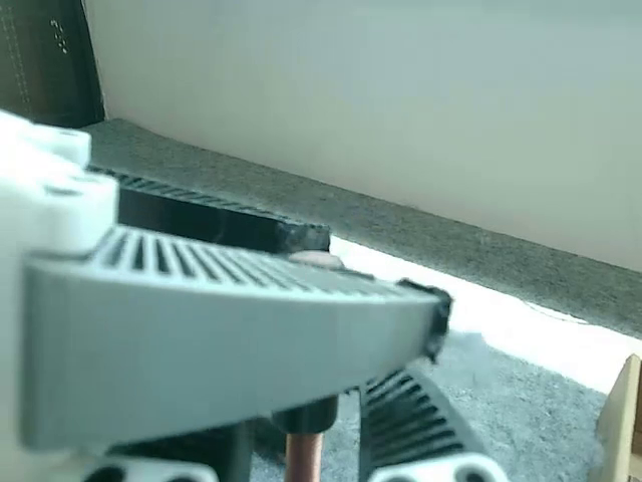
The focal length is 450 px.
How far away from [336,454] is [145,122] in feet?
2.022

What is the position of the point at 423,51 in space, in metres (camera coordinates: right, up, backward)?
(0.089, 0.185, -0.443)

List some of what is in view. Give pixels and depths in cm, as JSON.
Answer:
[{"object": "copper shank", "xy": [303, 458], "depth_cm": 11.7}]

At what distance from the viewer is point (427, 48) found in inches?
17.32

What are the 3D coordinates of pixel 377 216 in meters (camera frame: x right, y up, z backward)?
(0.049, 0.028, -0.492)

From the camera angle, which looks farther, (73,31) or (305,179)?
(73,31)

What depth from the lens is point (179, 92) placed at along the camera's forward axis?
63.6cm

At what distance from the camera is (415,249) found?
1.428 feet

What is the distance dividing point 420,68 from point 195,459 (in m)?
0.442

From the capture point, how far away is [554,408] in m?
0.279

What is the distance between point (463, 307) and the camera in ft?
1.182

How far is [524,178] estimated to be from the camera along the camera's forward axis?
442 millimetres

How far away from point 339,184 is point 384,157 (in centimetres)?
7.3

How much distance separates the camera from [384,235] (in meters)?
0.457

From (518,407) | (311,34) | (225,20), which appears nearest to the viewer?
(518,407)

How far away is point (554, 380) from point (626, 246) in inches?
7.70

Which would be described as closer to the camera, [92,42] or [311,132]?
[311,132]

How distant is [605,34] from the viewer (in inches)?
14.35
